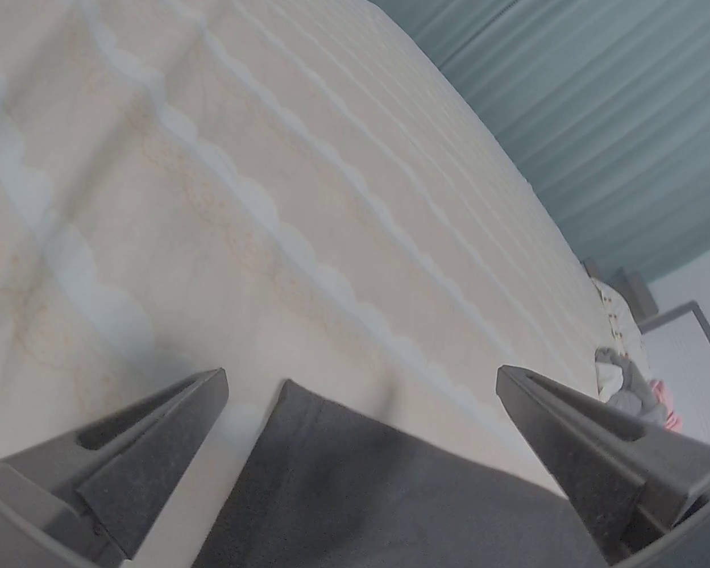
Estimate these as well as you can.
sensor-to-pixel (450, 205) distance (inches) ... 11.7
pixel (356, 460) depth from viewpoint (inches) ... 4.6
pixel (441, 311) minus pixel (135, 198) depth (inches) ... 4.3
depth offset pixel (175, 107) relative to pixel (131, 307) (inches) ... 1.3
pixel (476, 99) depth (from camera) (inches) ... 43.2
3D distance between pixel (441, 311) and pixel (135, 198) (inches) ... 7.4
